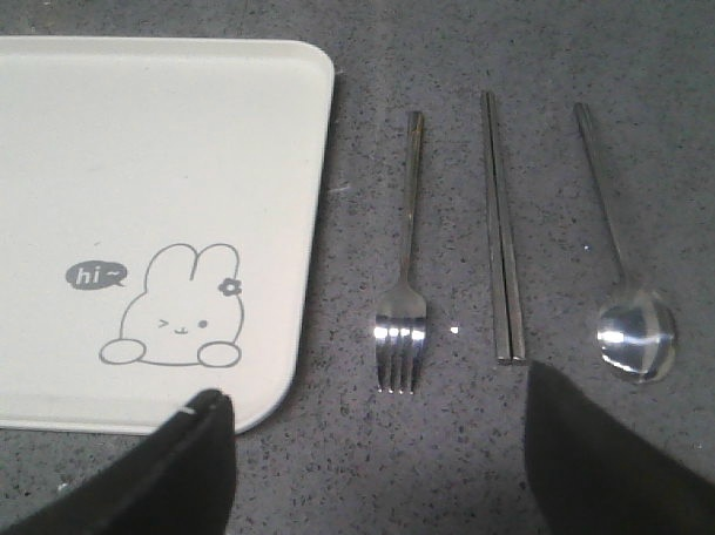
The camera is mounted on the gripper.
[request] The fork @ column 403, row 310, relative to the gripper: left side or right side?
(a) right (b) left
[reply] (a) right
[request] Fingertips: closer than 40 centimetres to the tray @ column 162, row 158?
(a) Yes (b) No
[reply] (a) Yes
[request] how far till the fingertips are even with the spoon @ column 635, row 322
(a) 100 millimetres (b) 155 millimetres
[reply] (b) 155 millimetres
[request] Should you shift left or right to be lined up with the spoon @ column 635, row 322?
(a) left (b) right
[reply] (b) right
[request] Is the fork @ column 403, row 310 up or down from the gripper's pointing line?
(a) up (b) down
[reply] (b) down
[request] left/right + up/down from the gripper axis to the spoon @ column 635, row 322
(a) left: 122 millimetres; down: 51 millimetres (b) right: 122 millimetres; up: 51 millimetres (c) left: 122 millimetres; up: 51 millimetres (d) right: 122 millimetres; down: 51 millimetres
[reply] (d) right: 122 millimetres; down: 51 millimetres
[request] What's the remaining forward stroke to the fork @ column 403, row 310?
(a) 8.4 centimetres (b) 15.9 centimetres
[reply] (b) 15.9 centimetres
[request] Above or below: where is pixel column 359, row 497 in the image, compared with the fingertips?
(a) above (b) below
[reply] (b) below
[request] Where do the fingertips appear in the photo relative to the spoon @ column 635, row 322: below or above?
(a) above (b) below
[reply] (b) below
